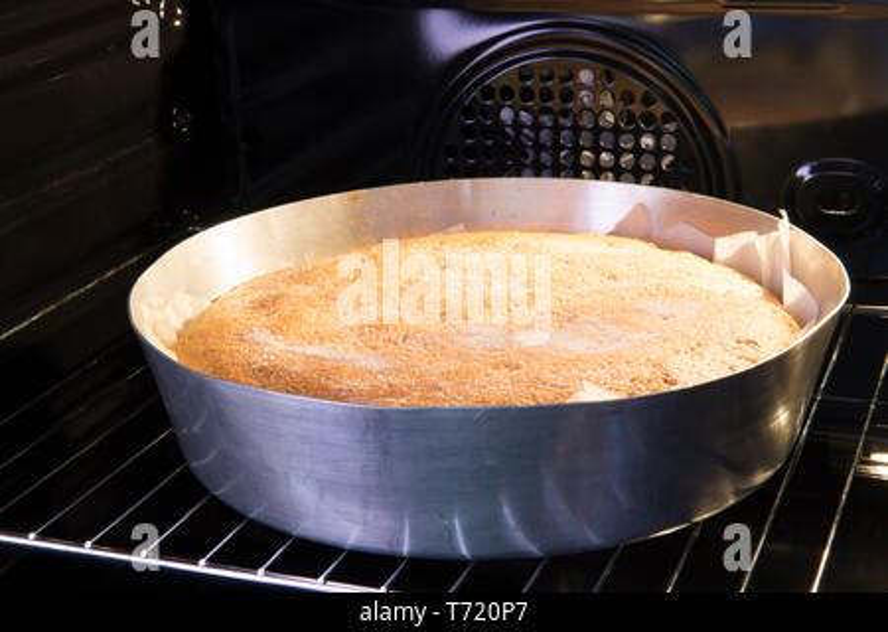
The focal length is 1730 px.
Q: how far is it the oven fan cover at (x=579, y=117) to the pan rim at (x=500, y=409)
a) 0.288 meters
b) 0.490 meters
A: a)
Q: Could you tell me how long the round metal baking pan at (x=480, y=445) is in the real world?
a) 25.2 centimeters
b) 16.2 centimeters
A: a)
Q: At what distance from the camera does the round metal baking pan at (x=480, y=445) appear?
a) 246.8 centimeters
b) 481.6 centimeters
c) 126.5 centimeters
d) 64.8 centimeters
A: d)
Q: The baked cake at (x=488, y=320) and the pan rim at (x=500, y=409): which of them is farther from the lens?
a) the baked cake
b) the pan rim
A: a)
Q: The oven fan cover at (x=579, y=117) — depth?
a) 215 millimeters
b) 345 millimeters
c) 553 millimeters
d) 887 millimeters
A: d)
